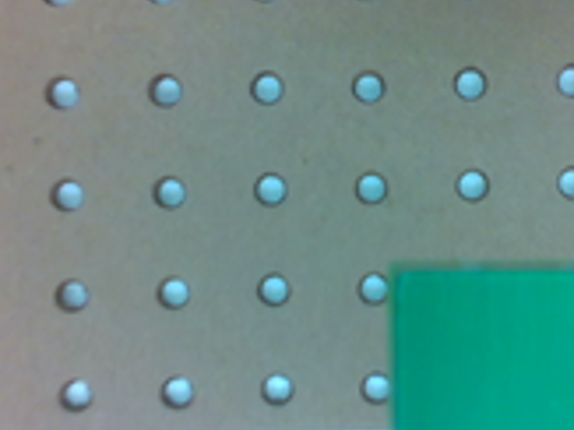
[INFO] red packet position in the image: no red packet in this image
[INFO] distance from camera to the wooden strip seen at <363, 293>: wooden strip not visible
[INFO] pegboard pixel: <156, 125>
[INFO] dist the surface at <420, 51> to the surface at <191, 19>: 55mm
